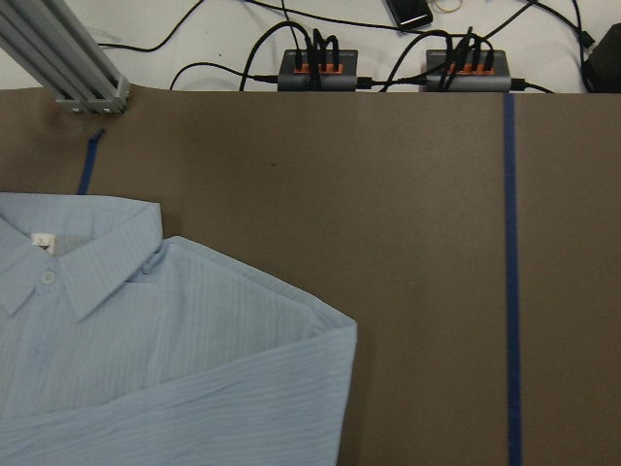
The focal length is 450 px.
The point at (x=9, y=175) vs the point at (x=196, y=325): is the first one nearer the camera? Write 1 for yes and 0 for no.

0

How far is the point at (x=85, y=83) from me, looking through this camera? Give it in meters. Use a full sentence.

The z-distance from the camera to the point at (x=85, y=83) is 0.413 m.

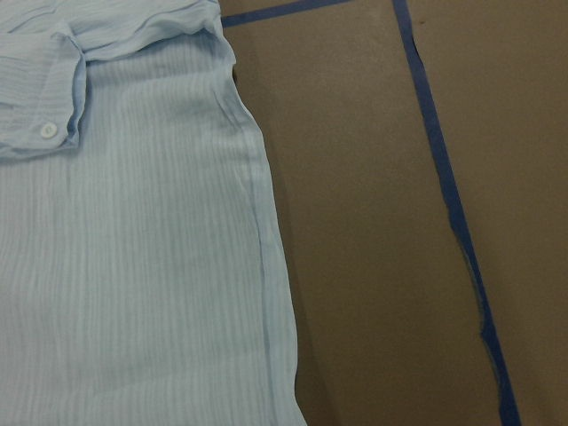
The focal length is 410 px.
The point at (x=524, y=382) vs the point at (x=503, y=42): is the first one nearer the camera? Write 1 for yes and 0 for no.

1

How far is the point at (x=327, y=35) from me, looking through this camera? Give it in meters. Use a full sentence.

The z-distance from the camera to the point at (x=327, y=35) is 0.306 m.

